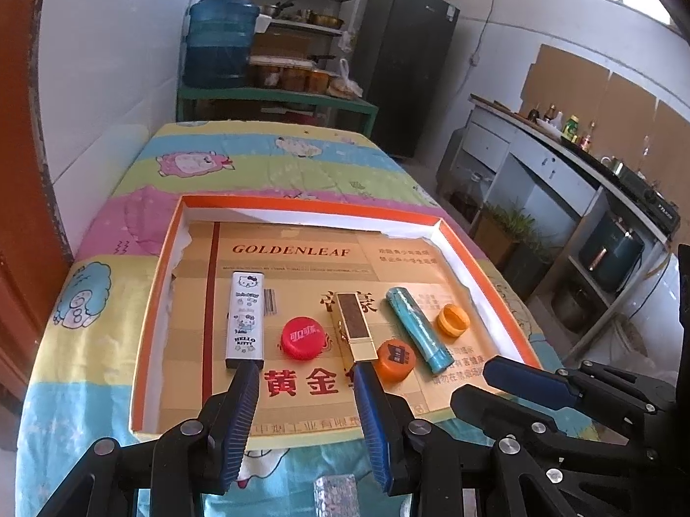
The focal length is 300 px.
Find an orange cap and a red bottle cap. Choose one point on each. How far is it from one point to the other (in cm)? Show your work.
Orange cap: pixel (395, 360), depth ≈ 20.2 cm
Red bottle cap: pixel (303, 338), depth ≈ 20.1 cm
Gap in the image plane ≈ 6.6 cm
Depth gap = 20.2 − 20.1 = 0.1 cm
Total distance = √(gap in the image plane² + depth gap²) = √(6.6² + 0.1²) = 6.6 cm
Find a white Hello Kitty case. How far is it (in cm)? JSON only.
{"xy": [246, 325], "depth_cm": 19.9}
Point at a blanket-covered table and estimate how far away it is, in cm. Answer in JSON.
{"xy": [84, 397], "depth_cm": 14.6}
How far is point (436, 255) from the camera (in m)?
0.328
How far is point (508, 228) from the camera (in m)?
1.189
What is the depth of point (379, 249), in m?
0.316
